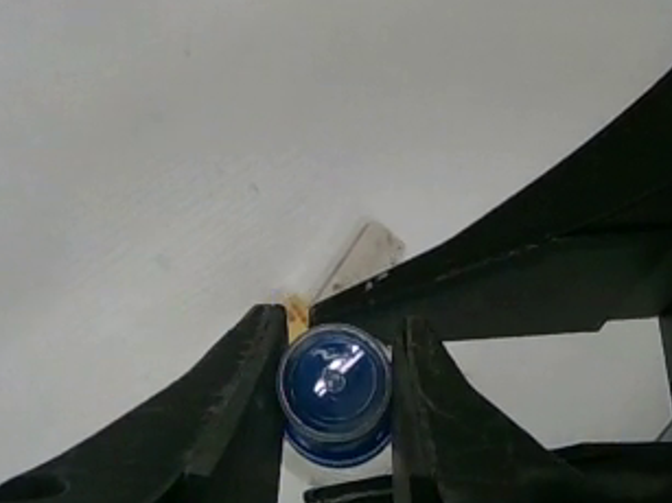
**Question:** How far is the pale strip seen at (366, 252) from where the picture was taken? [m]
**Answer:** 0.392m.

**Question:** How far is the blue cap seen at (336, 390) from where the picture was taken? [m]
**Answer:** 0.125m.

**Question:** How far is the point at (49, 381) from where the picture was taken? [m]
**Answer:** 0.328m.

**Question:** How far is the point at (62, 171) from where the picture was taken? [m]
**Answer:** 0.349m.

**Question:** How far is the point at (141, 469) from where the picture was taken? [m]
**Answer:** 0.082m.

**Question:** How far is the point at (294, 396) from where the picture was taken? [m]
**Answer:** 0.124m.

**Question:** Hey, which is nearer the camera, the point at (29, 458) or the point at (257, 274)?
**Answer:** The point at (29, 458).

